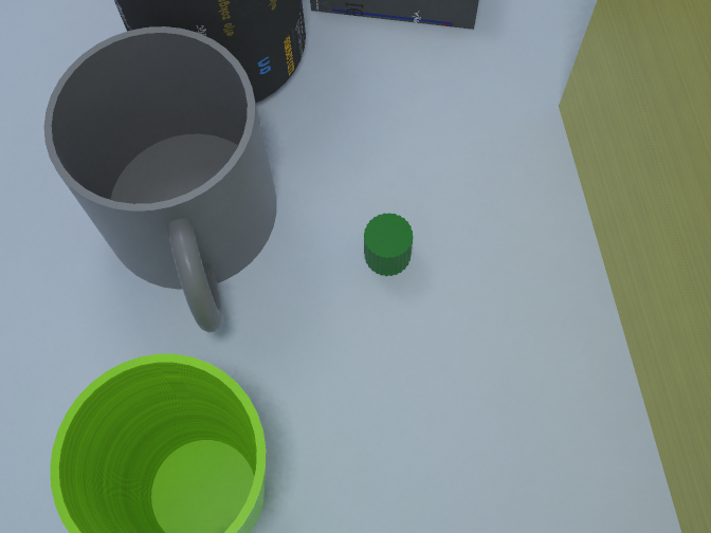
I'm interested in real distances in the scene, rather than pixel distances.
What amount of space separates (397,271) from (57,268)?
0.524 feet

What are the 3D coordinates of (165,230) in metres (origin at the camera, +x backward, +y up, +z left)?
(-0.342, 0.014, 0.075)

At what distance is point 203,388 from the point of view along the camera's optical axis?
31.6cm

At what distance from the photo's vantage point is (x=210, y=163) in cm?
42.4

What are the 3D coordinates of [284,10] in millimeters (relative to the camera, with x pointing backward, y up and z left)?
(-394, 115, 32)

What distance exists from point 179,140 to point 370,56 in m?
0.11

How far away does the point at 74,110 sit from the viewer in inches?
14.21

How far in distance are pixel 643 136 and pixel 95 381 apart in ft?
0.72

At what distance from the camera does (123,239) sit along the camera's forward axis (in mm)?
357

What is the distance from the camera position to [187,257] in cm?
32.9

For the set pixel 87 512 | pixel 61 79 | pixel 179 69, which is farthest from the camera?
pixel 179 69

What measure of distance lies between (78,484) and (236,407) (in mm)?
60

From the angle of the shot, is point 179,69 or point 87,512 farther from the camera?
point 179,69

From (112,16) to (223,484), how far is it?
0.838 feet

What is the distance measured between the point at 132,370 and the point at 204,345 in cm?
9.4

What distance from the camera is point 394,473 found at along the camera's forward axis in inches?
14.64

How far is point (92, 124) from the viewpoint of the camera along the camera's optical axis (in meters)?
0.38

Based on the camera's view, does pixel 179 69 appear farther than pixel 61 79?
Yes

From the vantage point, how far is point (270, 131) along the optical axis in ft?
1.43

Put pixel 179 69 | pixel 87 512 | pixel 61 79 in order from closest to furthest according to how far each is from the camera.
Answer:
pixel 87 512 → pixel 61 79 → pixel 179 69

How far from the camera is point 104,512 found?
12.23 inches

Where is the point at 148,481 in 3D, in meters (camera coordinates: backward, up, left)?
(-0.363, -0.090, 0.086)
